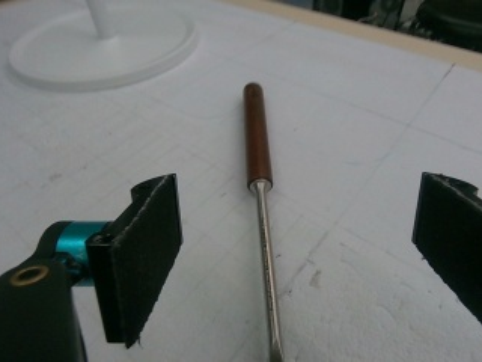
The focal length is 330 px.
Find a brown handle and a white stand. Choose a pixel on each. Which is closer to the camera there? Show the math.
Brown handle: at (258, 154), depth ≈ 22.7 cm
White stand: at (71, 56), depth ≈ 35.0 cm
Depths: 22.7 < 35.0
Answer: brown handle
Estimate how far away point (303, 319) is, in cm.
16.7
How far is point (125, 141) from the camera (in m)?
0.266
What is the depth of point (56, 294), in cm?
5.5
